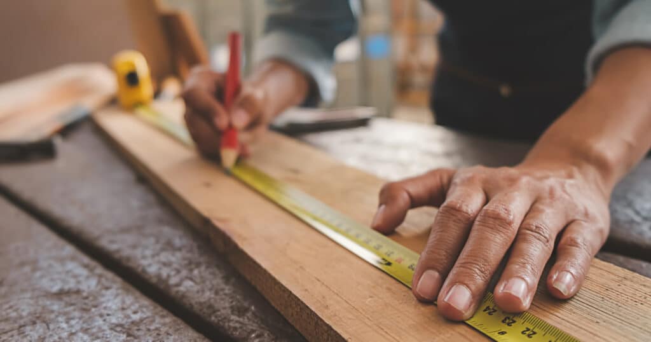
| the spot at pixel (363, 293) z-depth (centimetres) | 40.7 |
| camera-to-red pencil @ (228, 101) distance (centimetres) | 69.4 |
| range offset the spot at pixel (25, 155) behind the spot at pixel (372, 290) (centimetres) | 36.6 |
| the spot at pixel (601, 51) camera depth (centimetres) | 52.6 |
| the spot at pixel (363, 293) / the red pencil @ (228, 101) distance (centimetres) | 35.8 |
